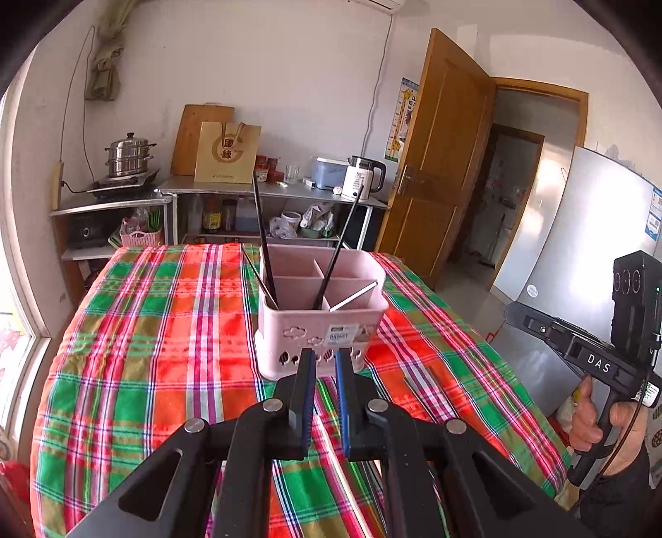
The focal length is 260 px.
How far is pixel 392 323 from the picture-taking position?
0.46 meters

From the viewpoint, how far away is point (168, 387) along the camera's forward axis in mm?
242

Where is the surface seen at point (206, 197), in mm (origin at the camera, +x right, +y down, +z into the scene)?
(-689, -521, 1255)

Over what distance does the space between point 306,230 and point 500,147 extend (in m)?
3.07

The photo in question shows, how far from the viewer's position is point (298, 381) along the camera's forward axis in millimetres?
93

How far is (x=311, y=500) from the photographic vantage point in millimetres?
182

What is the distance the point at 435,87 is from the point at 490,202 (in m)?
2.67

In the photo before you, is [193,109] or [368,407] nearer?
[368,407]

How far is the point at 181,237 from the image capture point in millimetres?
1179

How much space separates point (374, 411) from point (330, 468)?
0.668ft

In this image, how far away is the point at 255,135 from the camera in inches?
42.17

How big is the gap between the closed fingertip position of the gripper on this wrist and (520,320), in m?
0.16

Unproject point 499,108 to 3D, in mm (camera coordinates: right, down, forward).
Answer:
(2122, -2254, 1994)

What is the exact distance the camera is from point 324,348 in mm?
301

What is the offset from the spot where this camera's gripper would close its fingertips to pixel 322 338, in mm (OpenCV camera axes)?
(-6, 22, 159)

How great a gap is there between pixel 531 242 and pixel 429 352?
2.66 m

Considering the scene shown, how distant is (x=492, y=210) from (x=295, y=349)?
3983mm

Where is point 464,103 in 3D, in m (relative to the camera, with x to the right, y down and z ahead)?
(0.883, -1.210, 1.143)

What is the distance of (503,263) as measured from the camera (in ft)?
7.97

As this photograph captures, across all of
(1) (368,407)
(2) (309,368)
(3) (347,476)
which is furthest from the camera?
(3) (347,476)

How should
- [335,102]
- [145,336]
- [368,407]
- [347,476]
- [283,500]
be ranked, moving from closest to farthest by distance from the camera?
[368,407] < [283,500] < [347,476] < [145,336] < [335,102]

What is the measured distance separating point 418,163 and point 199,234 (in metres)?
1.35

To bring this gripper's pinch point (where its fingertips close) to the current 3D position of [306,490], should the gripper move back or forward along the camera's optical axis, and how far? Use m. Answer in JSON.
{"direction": "forward", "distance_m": 0.060}

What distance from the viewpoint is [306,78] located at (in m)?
1.16

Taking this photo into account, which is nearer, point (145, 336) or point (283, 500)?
point (283, 500)

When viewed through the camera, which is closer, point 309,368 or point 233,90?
point 309,368

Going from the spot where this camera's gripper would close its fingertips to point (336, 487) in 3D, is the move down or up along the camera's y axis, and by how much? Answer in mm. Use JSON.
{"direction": "down", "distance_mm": 163}
